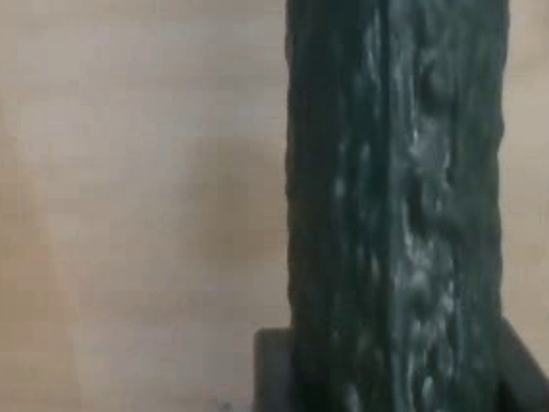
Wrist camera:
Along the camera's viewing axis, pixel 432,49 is 14.9 cm out.
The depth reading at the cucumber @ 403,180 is 14.9 cm.
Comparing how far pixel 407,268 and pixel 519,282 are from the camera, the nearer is pixel 407,268.
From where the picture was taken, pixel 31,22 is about 36.3 cm away.
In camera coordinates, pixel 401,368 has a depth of 14.8 cm.
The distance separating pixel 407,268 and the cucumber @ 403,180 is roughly 1.1 cm.
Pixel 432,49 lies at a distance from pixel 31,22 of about 23.8 cm.
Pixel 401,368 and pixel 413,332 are 0.5 cm apart.
